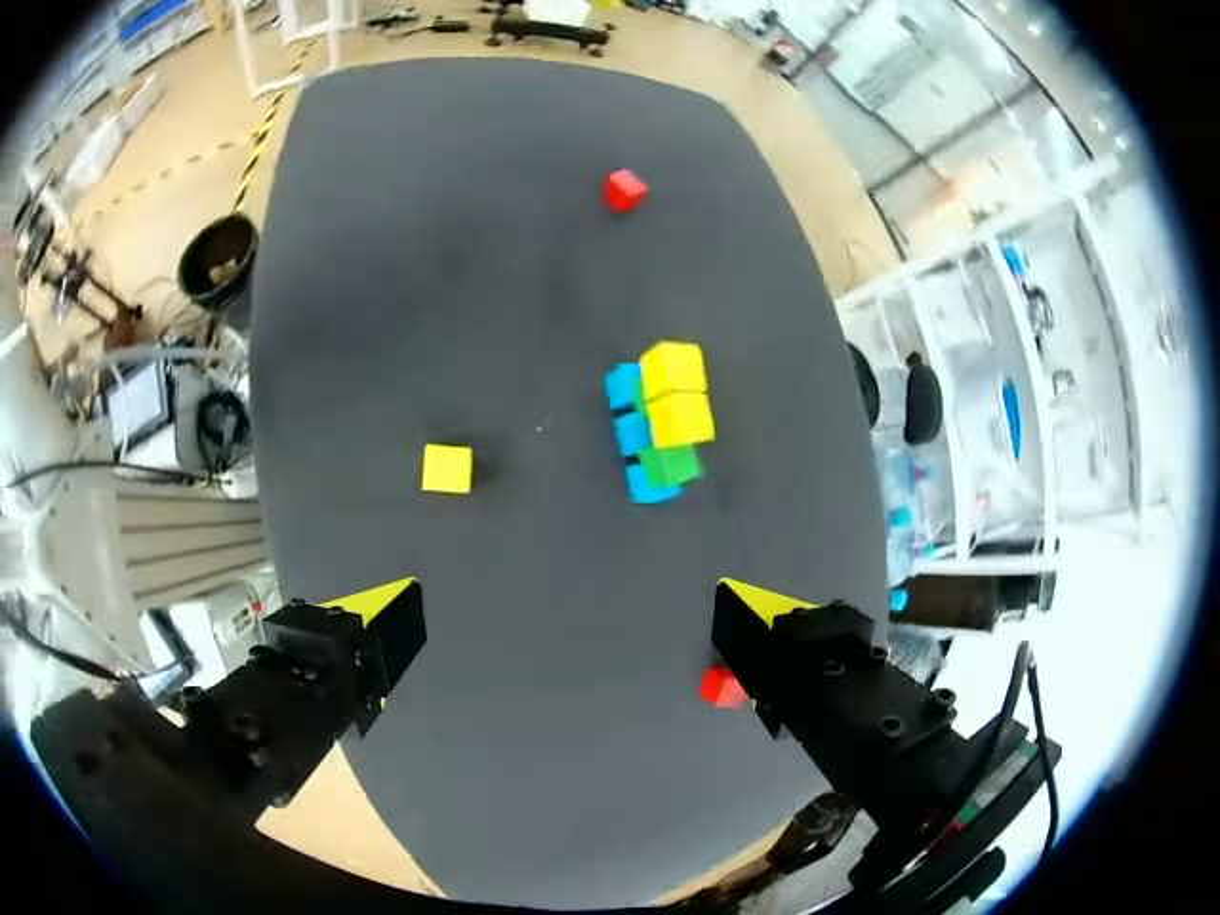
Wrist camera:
Query: Edge to edge, how wide is the small yellow cube at (x=679, y=418)?
a) 41 mm
b) 74 mm
Result: a) 41 mm
Query: Pick the farther one: the red cube at (x=624, y=191) or the green cube at (x=668, y=466).
a) the red cube
b) the green cube
Result: a) the red cube
